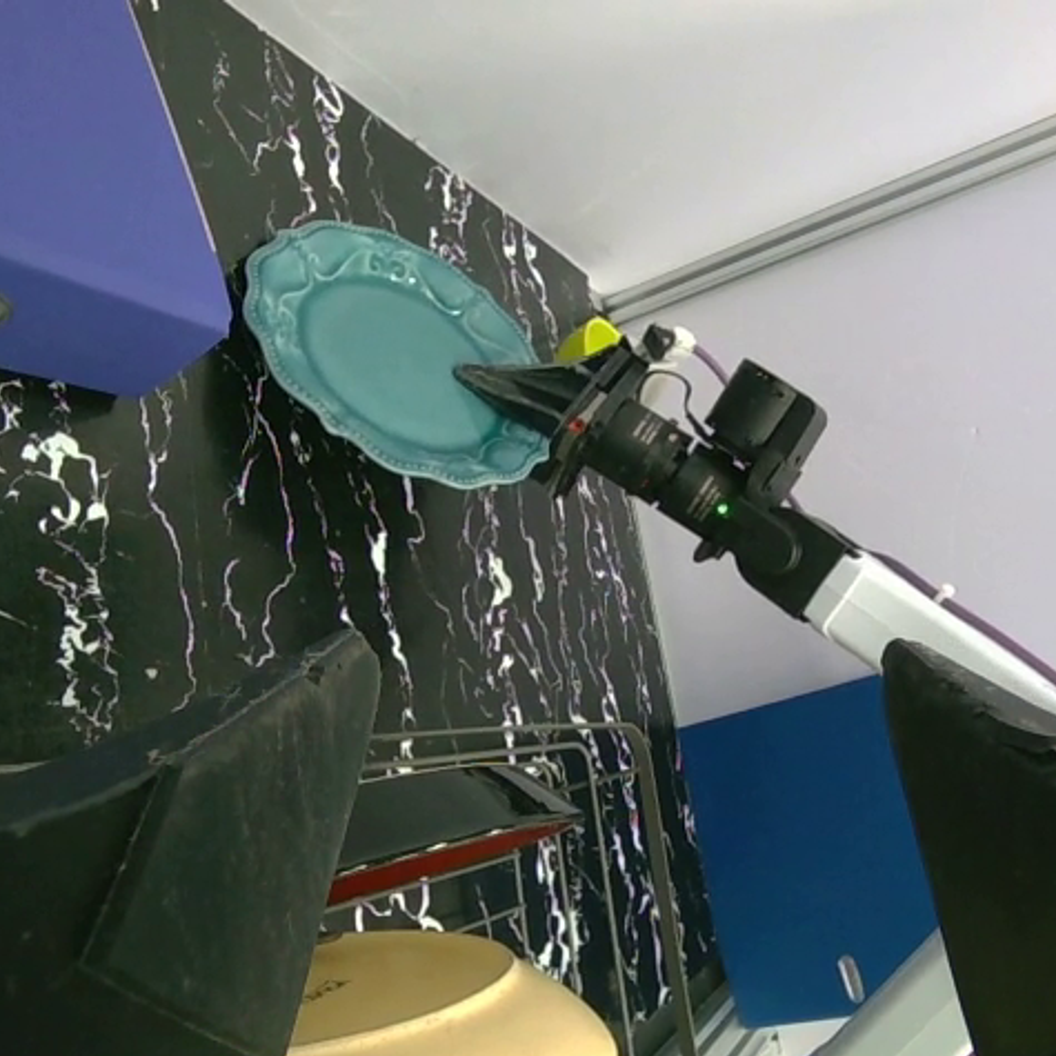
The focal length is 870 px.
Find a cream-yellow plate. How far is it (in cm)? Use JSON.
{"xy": [396, 999], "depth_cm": 25.9}
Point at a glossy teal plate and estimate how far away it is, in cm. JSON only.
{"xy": [365, 323], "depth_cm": 54.1}
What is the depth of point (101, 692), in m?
0.353
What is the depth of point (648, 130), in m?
0.728
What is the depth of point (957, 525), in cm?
84.0
